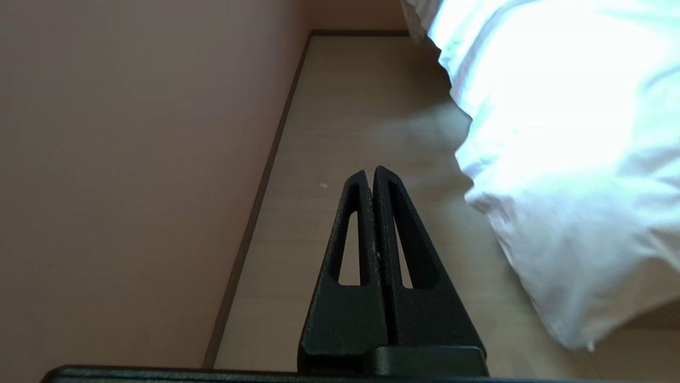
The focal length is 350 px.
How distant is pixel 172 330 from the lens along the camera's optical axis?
25.95 inches

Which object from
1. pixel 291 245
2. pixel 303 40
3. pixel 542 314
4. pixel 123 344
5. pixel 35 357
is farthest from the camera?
pixel 303 40

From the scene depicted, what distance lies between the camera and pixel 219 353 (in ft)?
2.728

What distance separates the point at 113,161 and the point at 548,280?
69.9cm

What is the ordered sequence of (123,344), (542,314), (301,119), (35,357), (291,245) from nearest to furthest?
1. (35,357)
2. (123,344)
3. (542,314)
4. (291,245)
5. (301,119)

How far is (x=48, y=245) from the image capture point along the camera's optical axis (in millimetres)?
387

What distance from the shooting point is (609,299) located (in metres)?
0.530

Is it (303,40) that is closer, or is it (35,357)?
(35,357)

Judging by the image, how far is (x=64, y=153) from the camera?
1.334ft

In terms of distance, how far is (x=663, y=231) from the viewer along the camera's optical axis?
0.466m

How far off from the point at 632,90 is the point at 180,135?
2.535 ft

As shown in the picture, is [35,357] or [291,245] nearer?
[35,357]

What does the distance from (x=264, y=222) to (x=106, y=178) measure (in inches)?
26.63

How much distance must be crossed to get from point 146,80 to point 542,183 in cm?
66.8

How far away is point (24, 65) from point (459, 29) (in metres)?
1.143

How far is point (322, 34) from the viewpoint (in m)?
2.447

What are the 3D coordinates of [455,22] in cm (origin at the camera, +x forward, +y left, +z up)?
(119.9, -40.4, 59.8)

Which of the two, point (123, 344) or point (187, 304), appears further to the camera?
point (187, 304)

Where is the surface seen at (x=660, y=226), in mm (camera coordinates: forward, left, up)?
(467, -434, -41)

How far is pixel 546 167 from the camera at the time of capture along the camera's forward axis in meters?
0.570

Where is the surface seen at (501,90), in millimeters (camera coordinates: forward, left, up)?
(736, -346, 223)

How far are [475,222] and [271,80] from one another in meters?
0.913

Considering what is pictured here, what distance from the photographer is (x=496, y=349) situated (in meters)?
0.828
